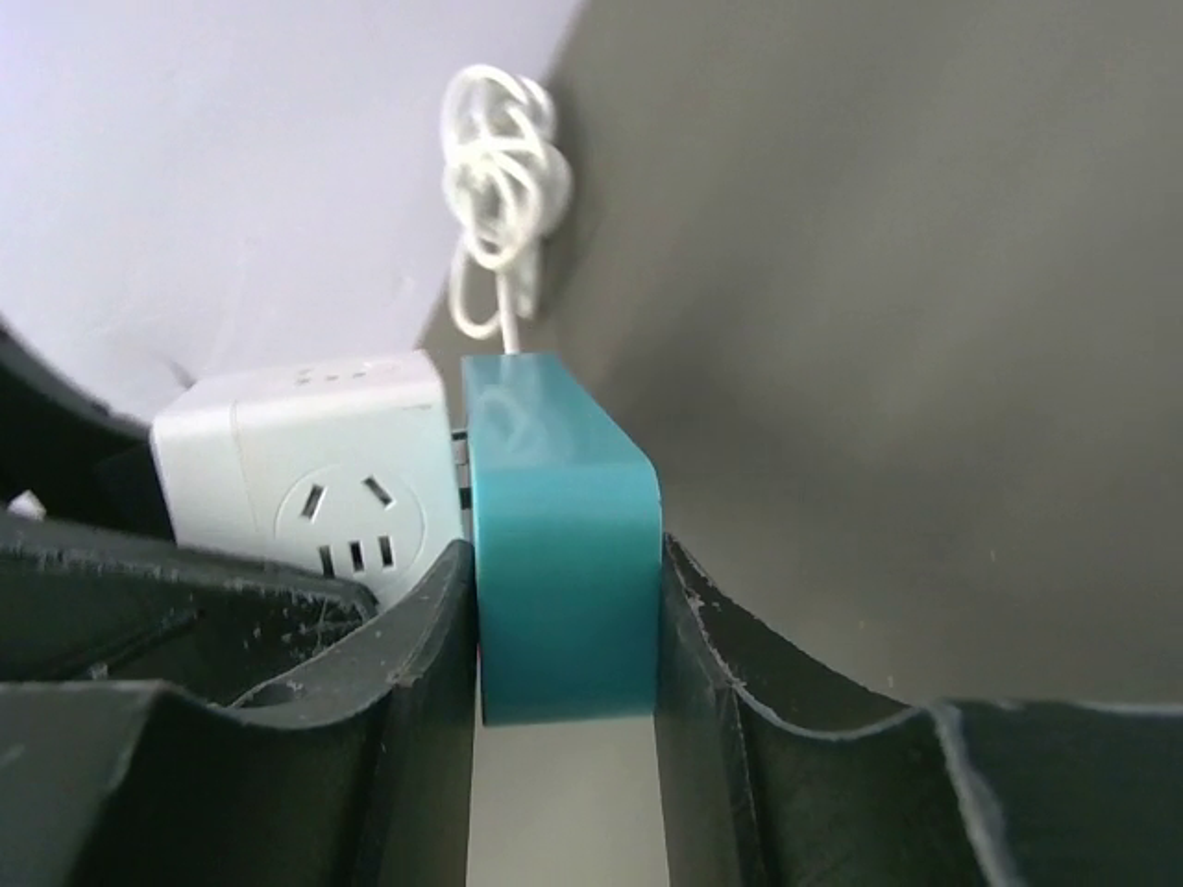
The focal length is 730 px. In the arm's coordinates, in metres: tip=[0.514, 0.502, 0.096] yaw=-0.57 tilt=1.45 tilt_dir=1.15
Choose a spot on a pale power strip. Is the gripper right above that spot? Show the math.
Pale power strip: at (315, 466)
Spot straight below the gripper: (781, 607)
Gap right in the picture ~ -0.028 m
Gap up in the picture ~ 0.016 m
Picture right, in the arm's axes = (cos(yaw), sin(yaw)) = (cos(-0.57), sin(-0.57)) = (0.842, -0.540)
Picture up, in the arm's axes = (-sin(yaw), cos(yaw)) = (0.540, 0.842)
Move = gap right * picture right + gap up * picture up = -0.028 * (0.842, -0.540) + 0.016 * (0.540, 0.842) = (-0.015, 0.029) m
Target = tip + move = (0.514, 0.502) + (-0.015, 0.029) = (0.499, 0.531) m
Length of the move = sqrt((-0.015)**2 + 0.029**2) = 0.033 m
Lined up (within 0.02 m)? 0.033 >= 0.02, so no
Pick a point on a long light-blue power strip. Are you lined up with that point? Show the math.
Long light-blue power strip: at (564, 490)
Spot straight below the gripper: (781, 607)
Gap right in the picture ~ 0.023 m, after correcting for the viewing angle (in raw pixels, the point is left of the landing spot)
Gap up in the picture ~ -0.001 m
Picture right, in the arm's axes = (cos(yaw), sin(yaw)) = (cos(-0.57), sin(-0.57)) = (0.842, -0.540)
Picture up, in the arm's axes = (-sin(yaw), cos(yaw)) = (0.540, 0.842)
Move = gap right * picture right + gap up * picture up = 0.023 * (0.842, -0.540) + (-0.001) * (0.540, 0.842) = (0.019, -0.013) m
Target = tip + move = (0.514, 0.502) + (0.019, -0.013) = (0.533, 0.489) m
Length of the move = sqrt(0.019**2 + (-0.013)**2) = 0.023 m
Lined up (within 0.02 m)? 0.023 >= 0.02, so no
